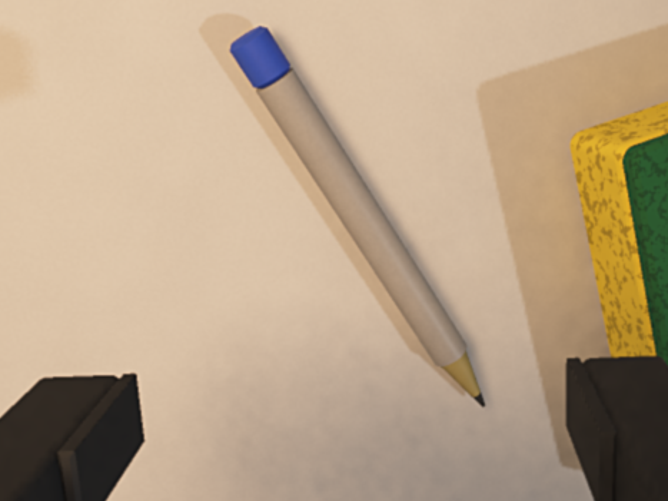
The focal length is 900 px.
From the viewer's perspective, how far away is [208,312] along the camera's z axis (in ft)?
0.67

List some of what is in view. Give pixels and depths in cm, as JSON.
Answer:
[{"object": "pen", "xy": [352, 202], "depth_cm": 19.6}]

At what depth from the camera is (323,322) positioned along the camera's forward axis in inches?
8.30

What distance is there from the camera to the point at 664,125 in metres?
0.20

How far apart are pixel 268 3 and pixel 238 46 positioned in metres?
0.01

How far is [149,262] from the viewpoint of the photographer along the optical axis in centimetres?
19.8

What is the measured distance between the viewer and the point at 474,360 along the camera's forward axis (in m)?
0.22

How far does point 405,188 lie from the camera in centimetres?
20.7

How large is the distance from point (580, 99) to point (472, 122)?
28 millimetres

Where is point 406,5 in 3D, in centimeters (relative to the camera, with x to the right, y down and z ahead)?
(1.6, -5.3, 19.7)

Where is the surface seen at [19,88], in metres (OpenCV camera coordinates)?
(-0.061, -0.031, 0.184)

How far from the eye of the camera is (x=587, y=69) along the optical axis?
0.690 ft

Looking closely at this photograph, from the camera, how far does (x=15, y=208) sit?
0.19 metres
